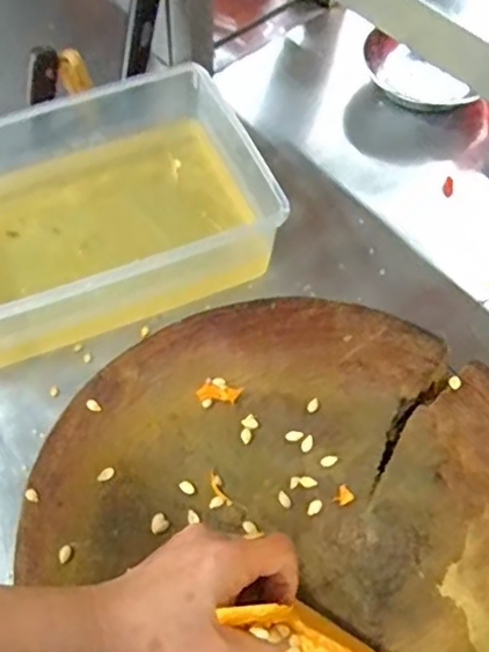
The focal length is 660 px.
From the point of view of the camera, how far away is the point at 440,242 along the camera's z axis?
73.7cm

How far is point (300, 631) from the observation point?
0.40 metres

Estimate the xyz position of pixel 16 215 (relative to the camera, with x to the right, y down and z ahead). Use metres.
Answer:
(-0.248, -0.119, 0.698)

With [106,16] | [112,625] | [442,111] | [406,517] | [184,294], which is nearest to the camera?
[112,625]

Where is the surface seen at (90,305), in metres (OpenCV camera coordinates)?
(-0.139, -0.018, 0.584)

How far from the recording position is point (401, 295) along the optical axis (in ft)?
2.31

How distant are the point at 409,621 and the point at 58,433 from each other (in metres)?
0.28

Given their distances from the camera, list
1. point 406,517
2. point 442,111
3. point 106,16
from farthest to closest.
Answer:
1. point 106,16
2. point 442,111
3. point 406,517

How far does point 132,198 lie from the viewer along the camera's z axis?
724 millimetres

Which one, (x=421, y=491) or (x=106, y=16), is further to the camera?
(x=106, y=16)

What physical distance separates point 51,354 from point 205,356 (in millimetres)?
188

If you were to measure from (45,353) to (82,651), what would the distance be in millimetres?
348

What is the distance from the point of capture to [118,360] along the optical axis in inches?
20.67

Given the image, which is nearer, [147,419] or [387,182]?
[147,419]

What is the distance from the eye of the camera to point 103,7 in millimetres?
1010

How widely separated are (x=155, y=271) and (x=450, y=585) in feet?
1.09

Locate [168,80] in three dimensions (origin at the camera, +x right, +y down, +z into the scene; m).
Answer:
(-0.084, -0.268, 0.721)

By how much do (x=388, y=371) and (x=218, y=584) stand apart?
0.24m

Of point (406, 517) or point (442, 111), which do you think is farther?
point (442, 111)

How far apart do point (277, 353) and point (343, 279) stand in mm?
197

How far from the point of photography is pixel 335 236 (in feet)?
2.41

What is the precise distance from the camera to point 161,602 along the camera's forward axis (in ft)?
1.14

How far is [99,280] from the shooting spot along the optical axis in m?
0.56
